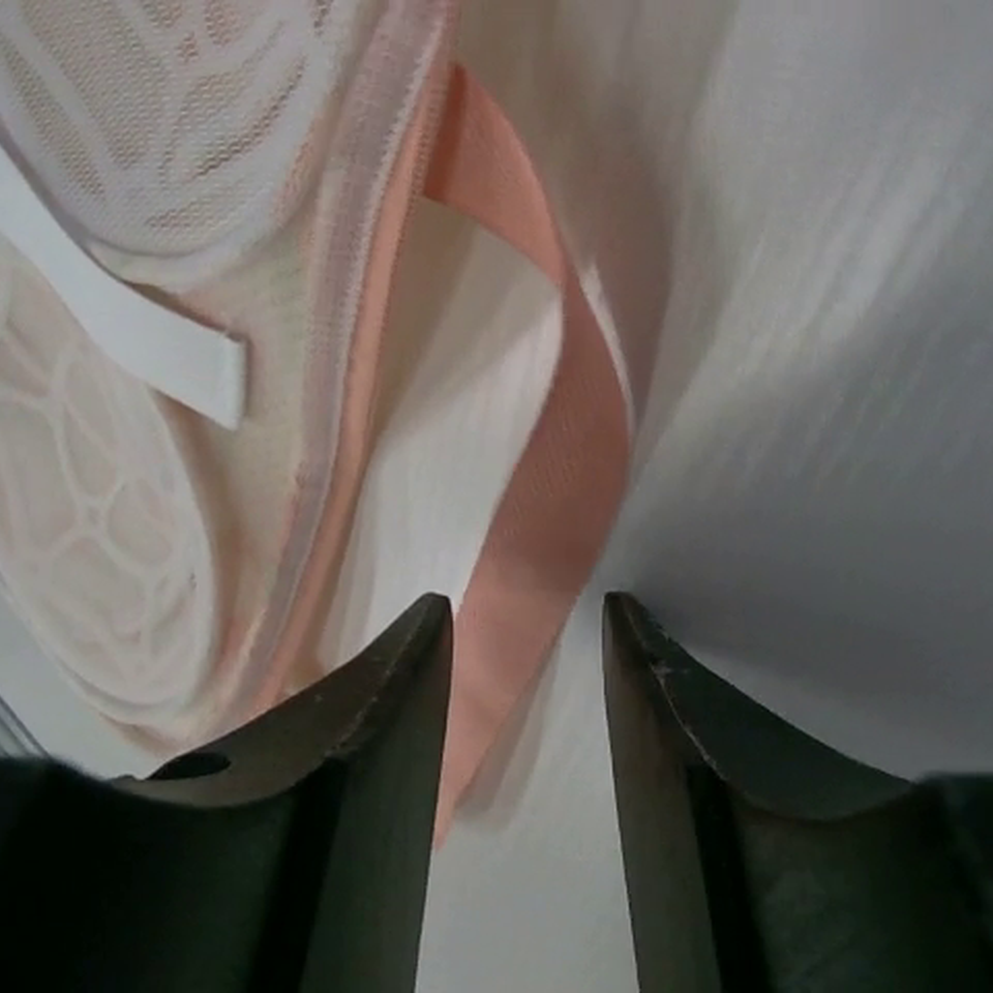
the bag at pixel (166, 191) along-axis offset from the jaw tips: 6.8 cm.
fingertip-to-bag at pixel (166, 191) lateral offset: Left by 7.1 cm.
